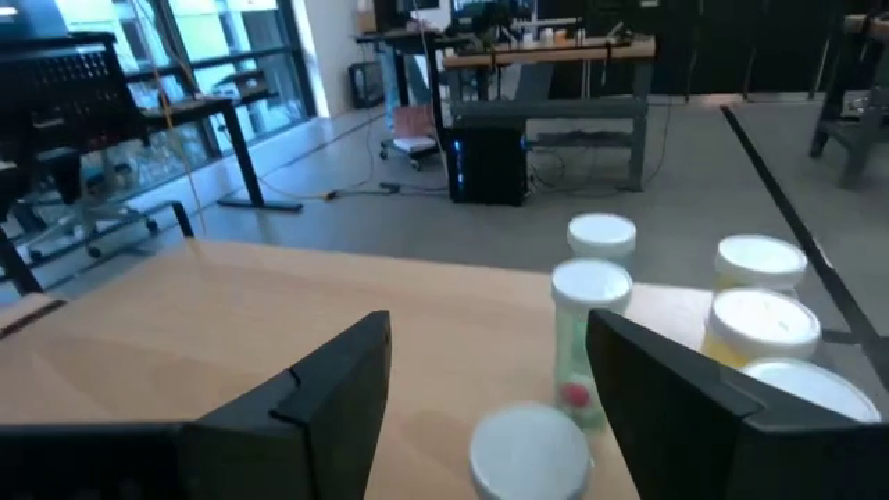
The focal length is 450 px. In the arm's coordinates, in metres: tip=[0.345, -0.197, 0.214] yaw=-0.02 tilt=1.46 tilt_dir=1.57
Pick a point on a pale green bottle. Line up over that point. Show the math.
Pale green bottle: pixel (571, 353)
Spot straight below the gripper: below the picture
Gap right in the picture ≈ 0.026 m
Gap up in the picture ≈ 0.040 m
Picture right, in the arm's axes = (cos(yaw), sin(yaw)) = (cos(-0.02), sin(-0.02)) = (1.000, -0.020)
Picture up, in the arm's axes = (-sin(yaw), cos(yaw)) = (0.020, 1.000)
Move = gap right × picture right + gap up × picture up = 0.026 × (1.000, -0.020) + 0.040 × (0.020, 1.000) = (0.027, 0.039) m
Target = tip + move = (0.345, -0.197) + (0.027, 0.039) = (0.372, -0.158) m
Length of the move = √(0.027² + 0.039²) = 0.047 m
Already lined up (within 0.02 m)? 0.047 ≥ 0.02, so no
